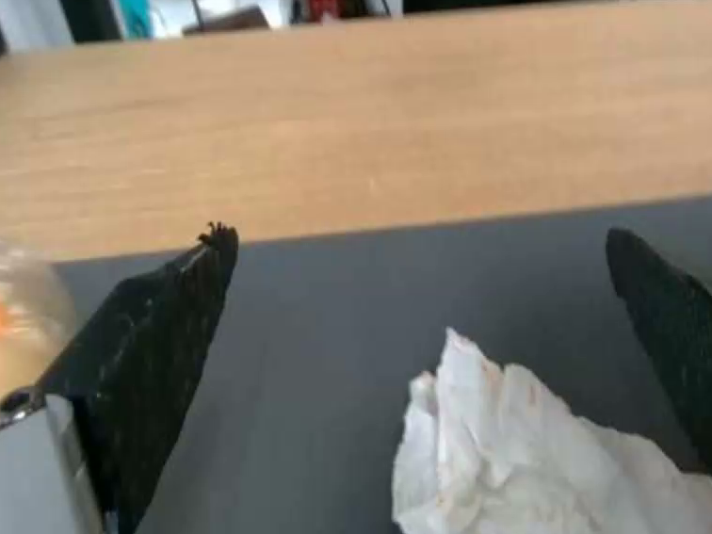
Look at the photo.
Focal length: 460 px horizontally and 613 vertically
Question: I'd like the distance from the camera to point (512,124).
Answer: 28.0 centimetres

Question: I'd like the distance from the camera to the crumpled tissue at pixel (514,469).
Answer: 12.1 centimetres

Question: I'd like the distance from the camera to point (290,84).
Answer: 34.0 centimetres

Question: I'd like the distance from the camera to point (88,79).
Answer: 37.9 centimetres

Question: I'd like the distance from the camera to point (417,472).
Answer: 13.9 centimetres

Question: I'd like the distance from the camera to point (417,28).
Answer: 38.9 centimetres

